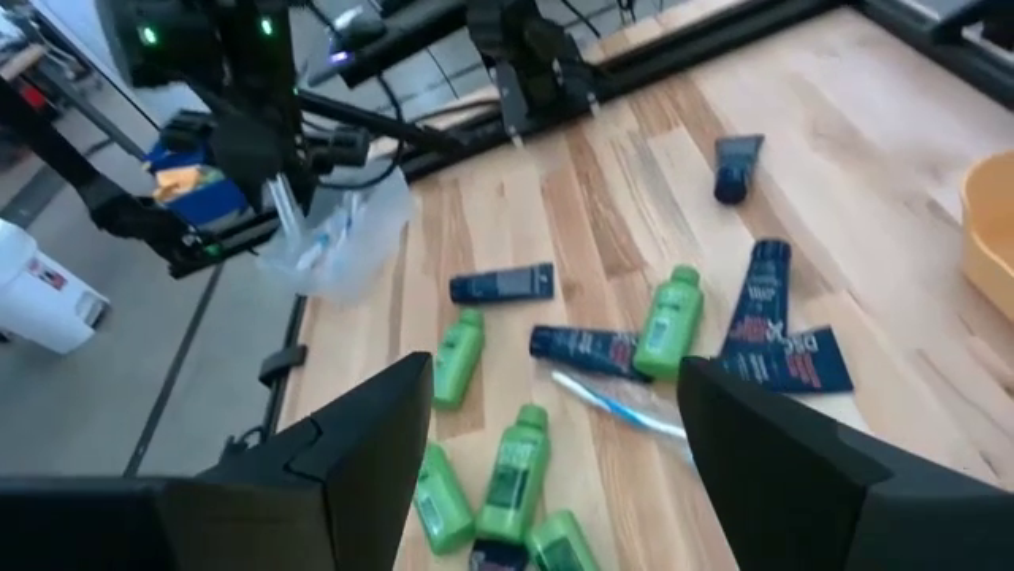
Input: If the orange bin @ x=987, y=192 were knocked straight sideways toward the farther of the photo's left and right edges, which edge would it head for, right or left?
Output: Left.
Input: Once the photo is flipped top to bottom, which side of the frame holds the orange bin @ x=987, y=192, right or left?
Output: Right.
